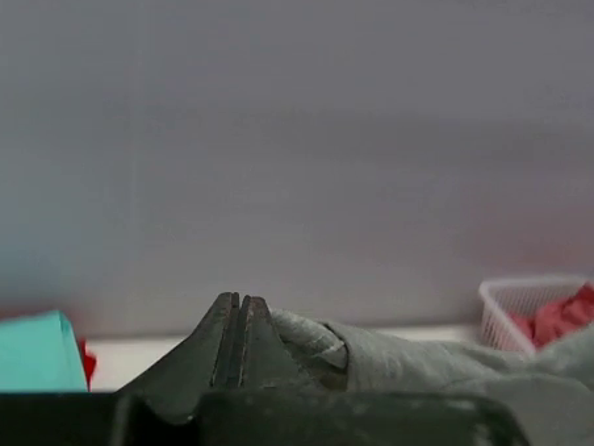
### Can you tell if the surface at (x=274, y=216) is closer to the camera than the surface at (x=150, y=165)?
No.

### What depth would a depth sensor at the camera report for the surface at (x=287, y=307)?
0.809 metres.

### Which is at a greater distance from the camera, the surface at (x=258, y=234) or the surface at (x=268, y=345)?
The surface at (x=258, y=234).

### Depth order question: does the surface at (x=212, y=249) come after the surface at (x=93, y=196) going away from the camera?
Yes.

